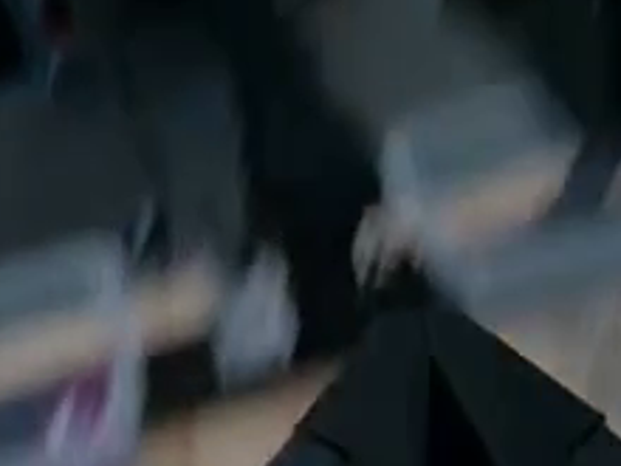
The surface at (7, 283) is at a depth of 19.9 in.
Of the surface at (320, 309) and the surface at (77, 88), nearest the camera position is the surface at (320, 309).
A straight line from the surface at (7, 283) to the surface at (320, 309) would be 7.8 in long.
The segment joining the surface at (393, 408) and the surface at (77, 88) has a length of 149.7 in.
